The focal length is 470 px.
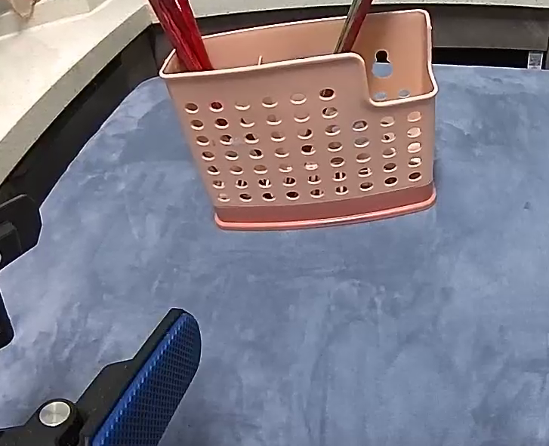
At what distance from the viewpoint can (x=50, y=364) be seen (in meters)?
0.341

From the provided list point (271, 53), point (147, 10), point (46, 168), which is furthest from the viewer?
point (147, 10)

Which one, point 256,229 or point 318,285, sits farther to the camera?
point 256,229

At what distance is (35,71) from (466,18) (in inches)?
26.34

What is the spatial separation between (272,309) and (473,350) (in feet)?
0.466

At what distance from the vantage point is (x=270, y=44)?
0.332 meters

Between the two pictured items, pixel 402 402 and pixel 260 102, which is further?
pixel 260 102

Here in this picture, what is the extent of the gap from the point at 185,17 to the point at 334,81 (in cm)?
12.4

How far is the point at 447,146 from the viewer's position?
0.407 metres

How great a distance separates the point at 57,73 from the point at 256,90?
0.440 meters

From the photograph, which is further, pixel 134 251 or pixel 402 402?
pixel 134 251

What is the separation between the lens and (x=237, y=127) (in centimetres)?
31.8

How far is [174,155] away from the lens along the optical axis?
0.489m

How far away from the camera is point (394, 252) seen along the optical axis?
0.343m

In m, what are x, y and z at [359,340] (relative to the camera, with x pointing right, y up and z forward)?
(0.054, -0.079, 0.301)

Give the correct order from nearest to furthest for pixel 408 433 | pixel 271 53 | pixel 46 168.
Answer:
pixel 408 433, pixel 271 53, pixel 46 168

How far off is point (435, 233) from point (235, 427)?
0.205 metres

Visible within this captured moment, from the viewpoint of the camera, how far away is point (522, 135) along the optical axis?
1.294 ft

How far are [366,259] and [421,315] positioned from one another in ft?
0.207

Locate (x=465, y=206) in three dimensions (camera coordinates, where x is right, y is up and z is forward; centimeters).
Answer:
(15.3, 1.2, 35.5)

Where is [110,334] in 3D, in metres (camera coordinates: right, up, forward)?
(-0.133, -0.088, 0.350)

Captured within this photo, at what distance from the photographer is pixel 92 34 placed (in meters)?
0.676

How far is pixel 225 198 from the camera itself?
1.239 feet
